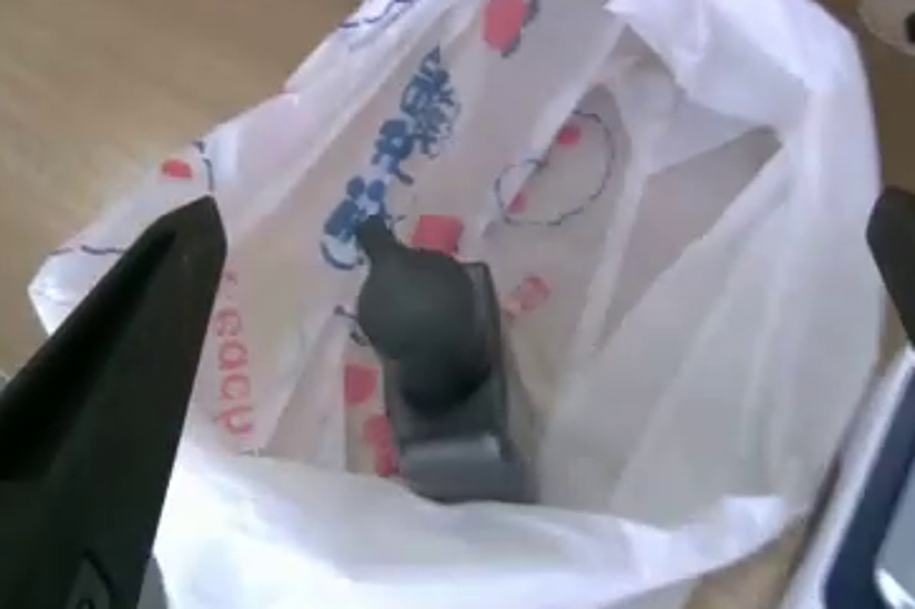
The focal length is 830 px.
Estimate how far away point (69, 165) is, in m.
0.454
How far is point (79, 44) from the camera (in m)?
0.503
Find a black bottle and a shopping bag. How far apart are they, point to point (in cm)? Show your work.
Black bottle: at (425, 301), depth ≈ 21.4 cm
Shopping bag: at (577, 102), depth ≈ 39.5 cm
Difference in the image plane ≈ 10.6 cm
Depth difference = 39.5 - 21.4 = 18.1 cm
Distance = sqrt(difference in the image plane^2 + depth difference^2) = sqrt(10.6^2 + 18.1^2) = 21.0 cm
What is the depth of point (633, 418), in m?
0.324
